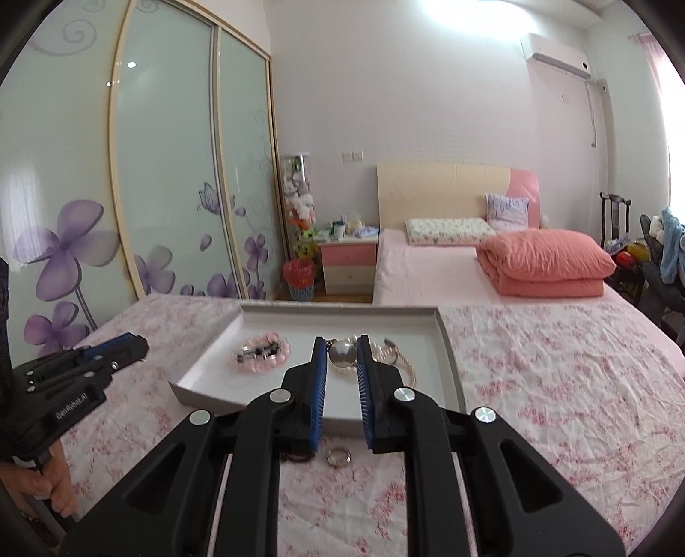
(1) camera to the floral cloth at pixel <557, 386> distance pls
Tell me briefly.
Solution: In camera coordinates, the floral cloth at pixel <557, 386> has a depth of 0.223 metres.
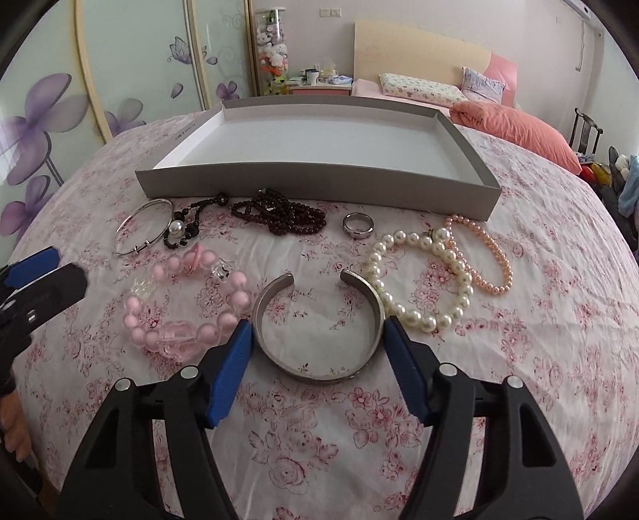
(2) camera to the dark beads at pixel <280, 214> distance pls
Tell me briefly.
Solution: In camera coordinates, the dark beads at pixel <280, 214> has a depth of 0.174 metres.
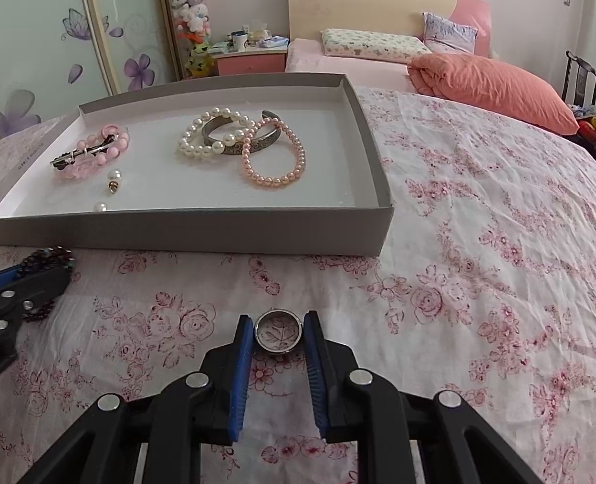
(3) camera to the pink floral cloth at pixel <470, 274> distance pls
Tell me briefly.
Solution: In camera coordinates, the pink floral cloth at pixel <470, 274> has a depth of 0.146 metres.
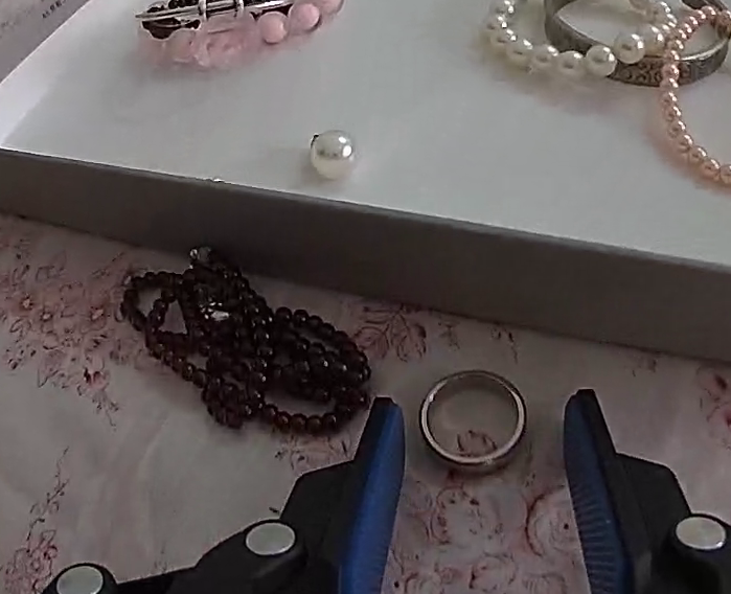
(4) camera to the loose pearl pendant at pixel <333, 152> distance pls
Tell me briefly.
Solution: In camera coordinates, the loose pearl pendant at pixel <333, 152> has a depth of 0.179 metres.
